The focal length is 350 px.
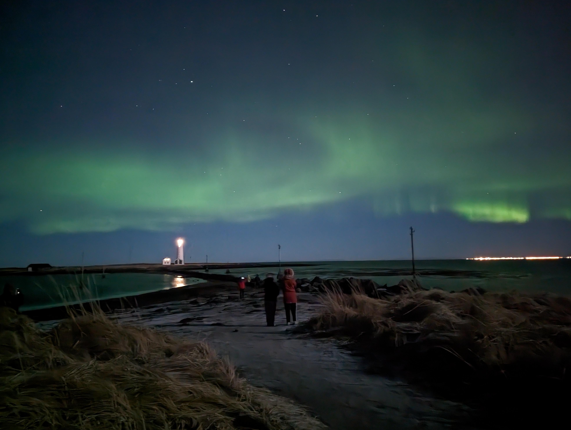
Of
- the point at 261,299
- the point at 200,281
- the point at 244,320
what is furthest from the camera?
the point at 200,281

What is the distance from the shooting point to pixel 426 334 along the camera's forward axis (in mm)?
6715

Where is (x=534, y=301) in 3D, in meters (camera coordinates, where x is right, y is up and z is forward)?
(6.63, -2.31, 9.40)

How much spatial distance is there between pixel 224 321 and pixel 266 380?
249 inches

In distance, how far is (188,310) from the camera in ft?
50.4

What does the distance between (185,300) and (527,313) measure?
1824cm

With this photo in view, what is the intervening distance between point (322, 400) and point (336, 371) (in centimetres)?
135

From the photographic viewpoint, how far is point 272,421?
3.53 metres

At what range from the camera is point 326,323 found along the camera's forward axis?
9.32m

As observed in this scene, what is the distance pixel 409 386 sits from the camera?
5199mm

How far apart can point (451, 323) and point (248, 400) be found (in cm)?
456

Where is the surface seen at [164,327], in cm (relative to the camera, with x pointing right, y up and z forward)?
(-350, -328, 1019)

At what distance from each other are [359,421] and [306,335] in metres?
4.88

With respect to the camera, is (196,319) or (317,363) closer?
(317,363)

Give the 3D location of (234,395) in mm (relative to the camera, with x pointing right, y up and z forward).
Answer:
(-574, -2027, 3945)

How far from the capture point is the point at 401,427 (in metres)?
3.85

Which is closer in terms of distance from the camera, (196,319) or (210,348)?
(210,348)

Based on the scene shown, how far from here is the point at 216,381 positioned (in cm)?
416

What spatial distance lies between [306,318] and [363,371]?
5.76 metres

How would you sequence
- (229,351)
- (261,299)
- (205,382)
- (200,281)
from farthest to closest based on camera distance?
1. (200,281)
2. (261,299)
3. (229,351)
4. (205,382)

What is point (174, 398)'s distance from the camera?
128 inches

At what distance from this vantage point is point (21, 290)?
3839 centimetres

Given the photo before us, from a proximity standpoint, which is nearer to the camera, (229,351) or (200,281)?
(229,351)
